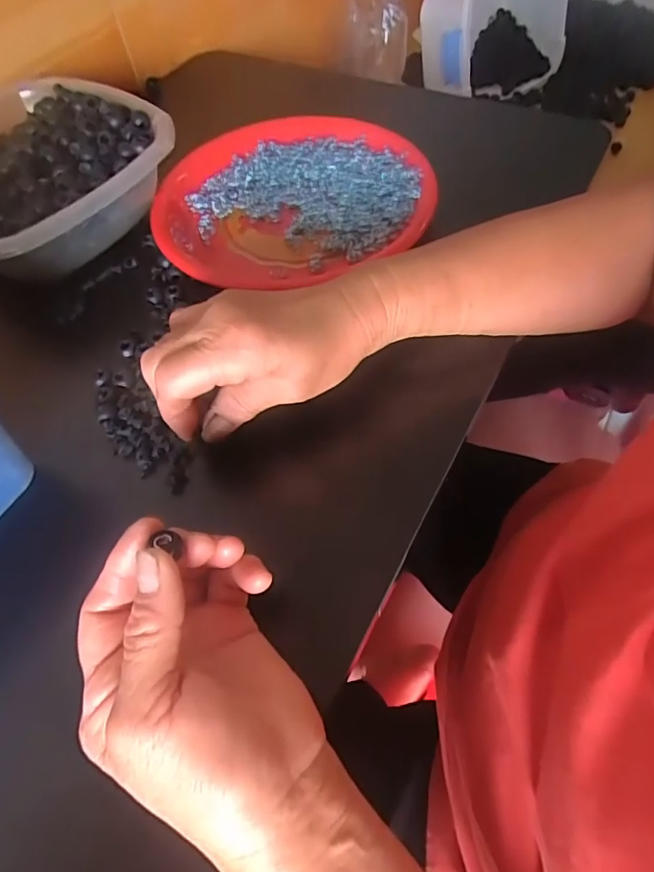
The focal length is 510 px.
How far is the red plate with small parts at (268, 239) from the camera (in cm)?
43.0
